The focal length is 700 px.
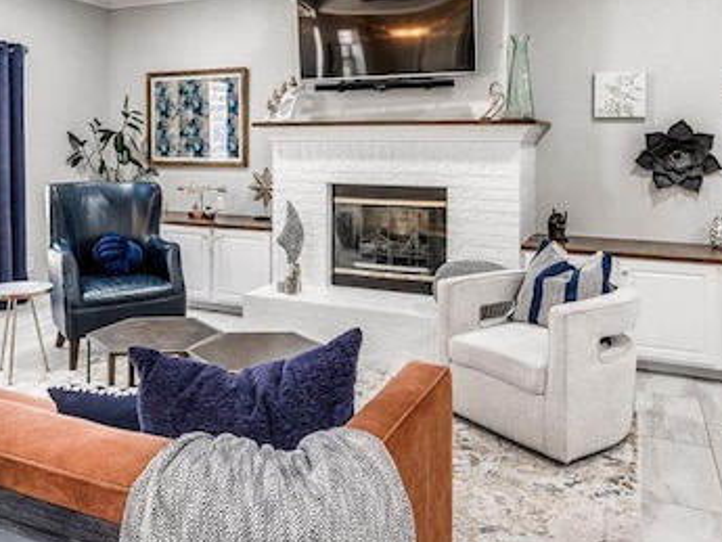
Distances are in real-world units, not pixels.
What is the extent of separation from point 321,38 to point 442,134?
1.07 meters

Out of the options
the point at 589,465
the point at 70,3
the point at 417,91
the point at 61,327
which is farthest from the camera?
the point at 70,3

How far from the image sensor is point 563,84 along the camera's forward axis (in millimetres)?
4766

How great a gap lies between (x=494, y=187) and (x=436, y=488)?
300 cm

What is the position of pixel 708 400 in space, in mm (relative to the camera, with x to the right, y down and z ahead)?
(1781, 651, 3957)

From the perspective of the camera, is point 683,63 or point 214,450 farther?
point 683,63

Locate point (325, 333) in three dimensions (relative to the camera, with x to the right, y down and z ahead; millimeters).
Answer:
(-248, 396, 4648)

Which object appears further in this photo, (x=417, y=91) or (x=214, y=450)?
(x=417, y=91)

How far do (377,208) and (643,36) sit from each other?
2.02 metres

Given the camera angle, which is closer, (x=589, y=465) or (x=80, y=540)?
(x=80, y=540)

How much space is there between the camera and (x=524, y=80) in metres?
4.37

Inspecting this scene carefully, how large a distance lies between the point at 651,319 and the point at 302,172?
240 cm

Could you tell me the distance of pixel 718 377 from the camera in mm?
4262

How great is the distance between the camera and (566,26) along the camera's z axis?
185 inches

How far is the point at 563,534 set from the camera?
2.58 m

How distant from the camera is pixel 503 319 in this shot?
145 inches

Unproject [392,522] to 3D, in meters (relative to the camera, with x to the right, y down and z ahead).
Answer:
(0.05, 0.41, 1.23)

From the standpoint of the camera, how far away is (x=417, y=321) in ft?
14.4

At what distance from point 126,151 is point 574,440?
4416mm

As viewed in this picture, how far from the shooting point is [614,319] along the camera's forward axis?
310 centimetres

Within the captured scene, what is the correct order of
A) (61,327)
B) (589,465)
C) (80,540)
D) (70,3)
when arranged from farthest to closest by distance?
(70,3)
(61,327)
(589,465)
(80,540)

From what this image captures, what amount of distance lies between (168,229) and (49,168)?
1.15 metres

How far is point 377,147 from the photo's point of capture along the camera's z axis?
4.75 metres
